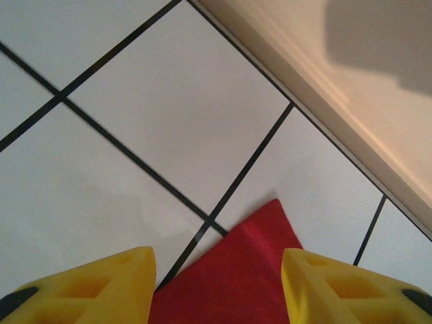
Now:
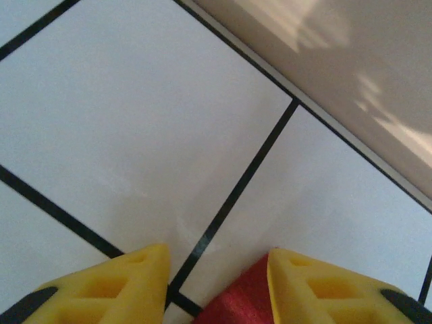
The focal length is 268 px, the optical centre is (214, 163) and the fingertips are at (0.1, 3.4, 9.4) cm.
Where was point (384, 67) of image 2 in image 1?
[350, 85]
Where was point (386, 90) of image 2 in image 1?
[351, 100]
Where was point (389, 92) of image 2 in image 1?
[354, 103]
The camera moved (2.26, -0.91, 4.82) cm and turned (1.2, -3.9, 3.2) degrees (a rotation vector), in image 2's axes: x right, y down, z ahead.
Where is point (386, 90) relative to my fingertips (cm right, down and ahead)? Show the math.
In image 1: (351, 100)
Lens distortion: small, but the parallax is too slight for a reliable depth
Depth by eye ≈ 11.1 cm
Right of the camera = (x − centre x) × depth ÷ focal length = (386 − 214) × 11.1 ÷ 268 = 7.1 cm
Down from the camera = (y − centre y) × depth ÷ focal length = (90 − 163) × 11.1 ÷ 268 = -3.0 cm
From the fingertips = (right, down, depth) − fingertips = (7.1, -3.0, 11.1) − (0.1, 3.4, 9.4) = (7.0, -6.4, 1.7) cm
Between the fingers? no
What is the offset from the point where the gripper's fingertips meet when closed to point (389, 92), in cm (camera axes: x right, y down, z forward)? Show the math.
In image 1: (354, 103)
Lens distortion: small
Corrected for the turn = (354, 103) rotated by (-1.2, 3.9, -3.2) degrees = (374, 98)
Parallax in x = 374 − 389 = -15 px
Pixels from centre = 374 − 214 = 160 px
Depth = (focal length × move right − pixels from centre × move ahead) ÷ parallax = (268 × 2.26 − 160 × 4.82) ÷ (-15) = (605.68 − 771.2) ÷ (-15) = -165.52 ÷ (-15) = 11.0 cm
Right of the camera = (x − centre x) × depth ÷ focal length = (389 − 214) × 11.0 ÷ 268 = 7.2 cm
Down from the camera = (y − centre y) × depth ÷ focal length = (92 − 163) × 11.0 ÷ 268 = -2.9 cm
From the fingertips = (right, down, depth) − fingertips = (7.2, -2.9, 11.0) − (0.1, 3.4, 9.4) = (7.1, -6.3, 1.6) cm
Between the fingers? no
